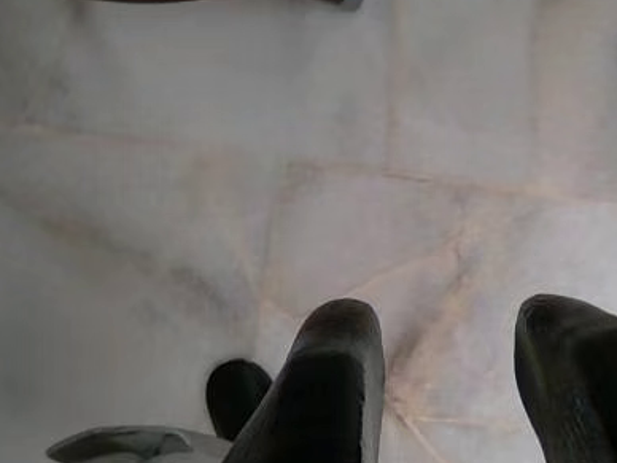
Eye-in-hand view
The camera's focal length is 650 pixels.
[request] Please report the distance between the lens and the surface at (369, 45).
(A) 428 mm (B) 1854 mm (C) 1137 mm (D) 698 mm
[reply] D
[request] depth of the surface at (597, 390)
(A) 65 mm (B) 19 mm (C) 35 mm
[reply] A
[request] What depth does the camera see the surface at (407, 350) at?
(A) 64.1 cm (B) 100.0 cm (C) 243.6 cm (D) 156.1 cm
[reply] A
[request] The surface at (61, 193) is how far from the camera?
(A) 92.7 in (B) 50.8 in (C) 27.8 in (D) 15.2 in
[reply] C
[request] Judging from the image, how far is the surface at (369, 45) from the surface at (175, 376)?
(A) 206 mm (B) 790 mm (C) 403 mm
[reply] C
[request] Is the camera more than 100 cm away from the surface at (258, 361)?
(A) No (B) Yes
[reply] A
